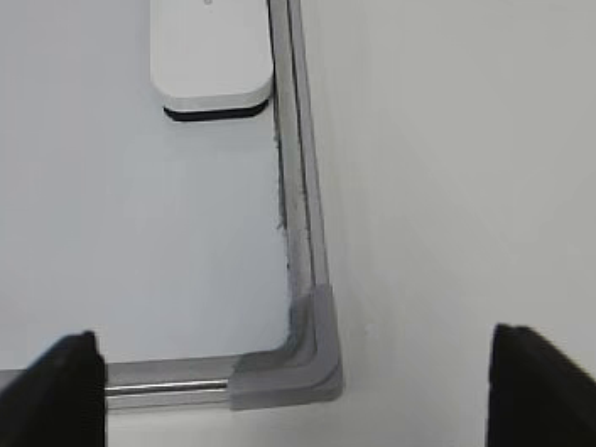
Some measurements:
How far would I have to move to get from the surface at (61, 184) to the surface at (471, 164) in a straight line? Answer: Approx. 20.0 cm
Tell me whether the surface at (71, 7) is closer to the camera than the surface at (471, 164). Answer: No
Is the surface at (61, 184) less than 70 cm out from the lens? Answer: Yes
